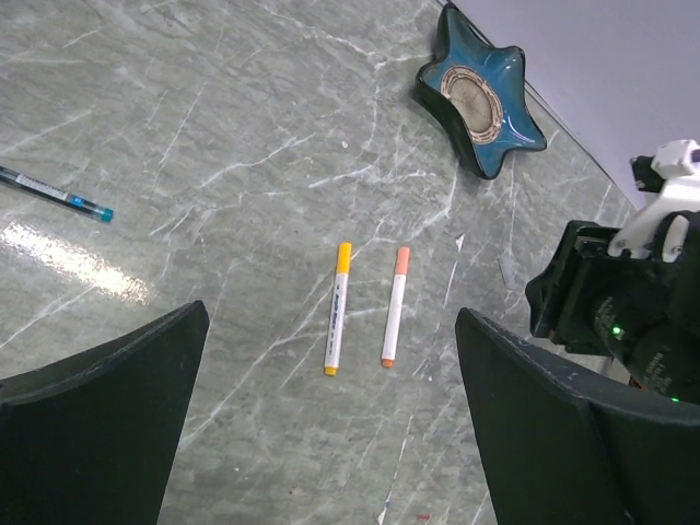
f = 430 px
[request] what is distance between pixel (401, 28) and pixel (690, 173)
Use cm. Digits only.
[reply] 37.6
[request] I want the one farther from the camera, pixel (655, 363) or pixel (245, 235).
[reply] pixel (245, 235)
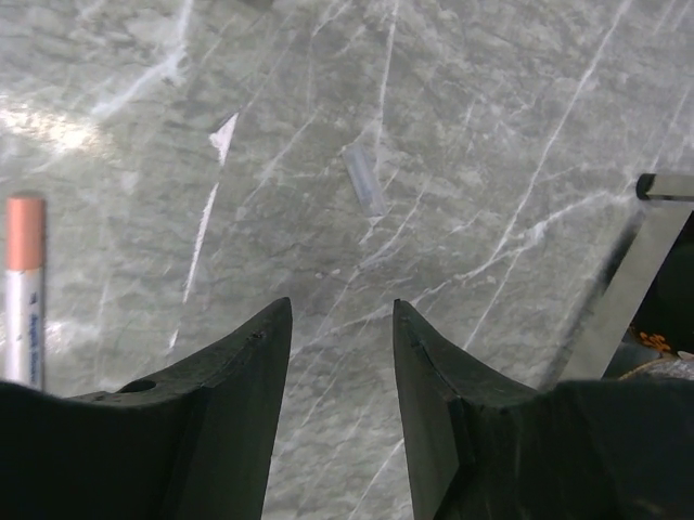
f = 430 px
[request] what is distance between pixel (356, 184) and pixel (288, 386)
Use cm. Digits only.
[reply] 12.5
[request] I want the one farther from the camera, pixel (175, 160) or pixel (288, 386).
[reply] pixel (288, 386)
